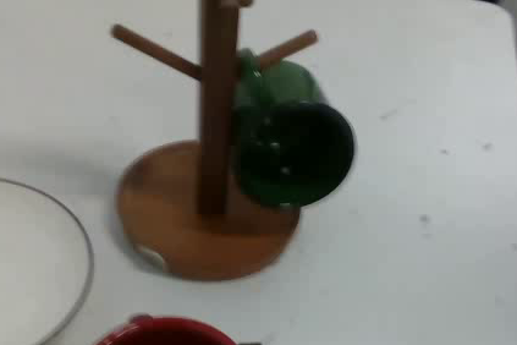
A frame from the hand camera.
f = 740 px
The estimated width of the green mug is 0.080m.
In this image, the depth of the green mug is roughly 0.528m.
